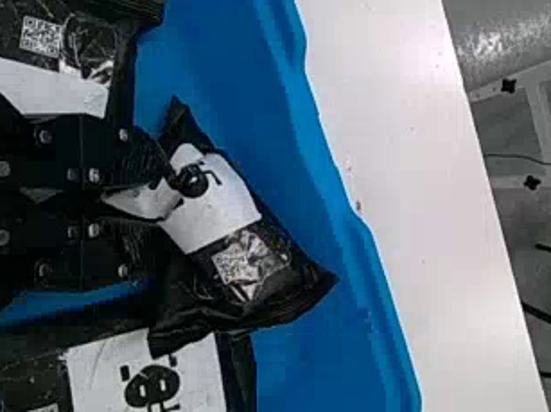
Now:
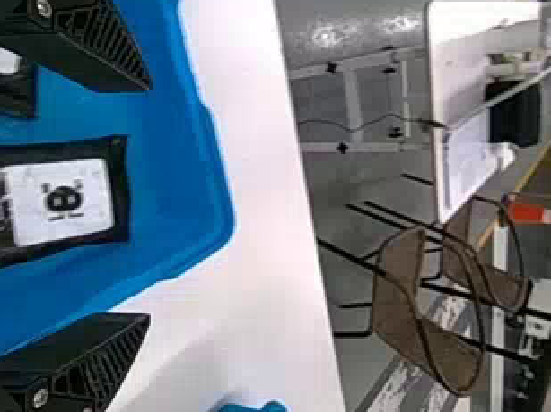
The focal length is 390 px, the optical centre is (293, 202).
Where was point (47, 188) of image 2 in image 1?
[128, 373]
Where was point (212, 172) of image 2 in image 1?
[377, 325]
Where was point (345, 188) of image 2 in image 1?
[531, 228]
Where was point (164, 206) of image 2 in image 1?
[305, 355]
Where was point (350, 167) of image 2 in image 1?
[539, 199]
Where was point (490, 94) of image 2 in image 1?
out of view
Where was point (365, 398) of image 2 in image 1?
out of view
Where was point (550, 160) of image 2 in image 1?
out of view
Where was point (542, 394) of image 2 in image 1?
out of view
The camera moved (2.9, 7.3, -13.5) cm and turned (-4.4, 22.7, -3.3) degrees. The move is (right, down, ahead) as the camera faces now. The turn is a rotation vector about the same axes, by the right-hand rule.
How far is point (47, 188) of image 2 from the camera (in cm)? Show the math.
In image 1: (128, 373)
Lens distortion: small
Corrected for the turn = (128, 373) rotated by (4.4, -22.7, 3.3) degrees = (-107, 368)
Disparity in y = 368 - 188 = 180 px
Pixels from centre = 368 - 202 = 166 px
Depth = (focal length × move down - pixels from centre × move ahead) / disparity = (390 × 7.3 - 166 × (-13.5)) / 180 = (2847 - (-2241)) / 180 = 5088 / 180 = 28.3 cm
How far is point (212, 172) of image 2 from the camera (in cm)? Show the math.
In image 1: (377, 325)
Lens distortion: small
Corrected for the turn = (377, 325) rotated by (4.4, -22.7, 3.3) degrees = (214, 292)
Disparity in y = 292 - 172 = 120 px
Pixels from centre = 292 - 202 = 90 px
Depth = (focal length × move down - pixels from centre × move ahead) / disparity = (390 × 7.3 - 90 × (-13.5)) / 120 = (2847 - (-1215)) / 120 = 4062 / 120 = 33.9 cm
